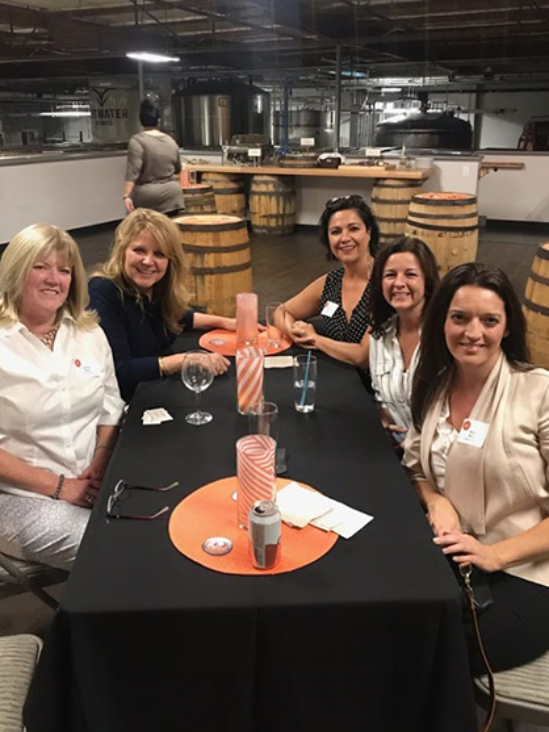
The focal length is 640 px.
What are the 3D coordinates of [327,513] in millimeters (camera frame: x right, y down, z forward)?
(121, 333, 1454)

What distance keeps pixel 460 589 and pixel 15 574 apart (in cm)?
110

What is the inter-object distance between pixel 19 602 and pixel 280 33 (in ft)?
29.1

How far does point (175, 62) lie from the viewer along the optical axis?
41.8ft

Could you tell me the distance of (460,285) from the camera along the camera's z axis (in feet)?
5.53

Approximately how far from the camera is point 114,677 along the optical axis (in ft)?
4.02

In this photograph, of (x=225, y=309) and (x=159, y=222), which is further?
(x=225, y=309)

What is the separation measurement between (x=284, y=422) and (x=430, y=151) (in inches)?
301

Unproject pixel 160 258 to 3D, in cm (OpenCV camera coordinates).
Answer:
(-43, -41, 240)

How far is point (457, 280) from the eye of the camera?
1690mm

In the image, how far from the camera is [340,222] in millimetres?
2739

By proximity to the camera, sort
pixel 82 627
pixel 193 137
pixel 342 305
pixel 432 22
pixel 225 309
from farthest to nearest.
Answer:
pixel 193 137 → pixel 432 22 → pixel 225 309 → pixel 342 305 → pixel 82 627

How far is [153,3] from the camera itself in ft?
28.2

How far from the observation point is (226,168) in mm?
8223

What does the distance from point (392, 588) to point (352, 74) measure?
14464 mm

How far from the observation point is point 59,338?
196cm

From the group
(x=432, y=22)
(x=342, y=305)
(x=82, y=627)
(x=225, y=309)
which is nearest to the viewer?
(x=82, y=627)

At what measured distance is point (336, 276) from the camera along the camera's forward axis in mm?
2866

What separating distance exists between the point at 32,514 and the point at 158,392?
589 mm

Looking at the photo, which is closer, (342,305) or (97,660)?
(97,660)

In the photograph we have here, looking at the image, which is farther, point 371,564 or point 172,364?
point 172,364

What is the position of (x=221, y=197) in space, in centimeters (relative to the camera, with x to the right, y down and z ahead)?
(-70, -221, 829)

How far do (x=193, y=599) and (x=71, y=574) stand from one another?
0.27 m
